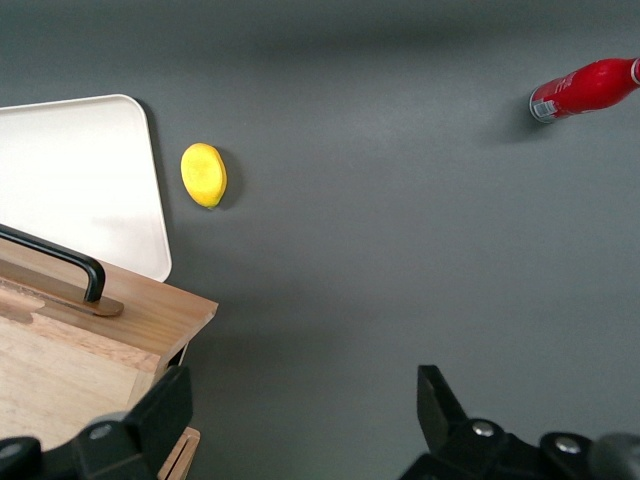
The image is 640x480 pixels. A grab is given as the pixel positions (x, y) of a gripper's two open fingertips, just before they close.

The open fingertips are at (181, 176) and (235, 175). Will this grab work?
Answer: Yes

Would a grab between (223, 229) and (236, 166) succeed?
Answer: No

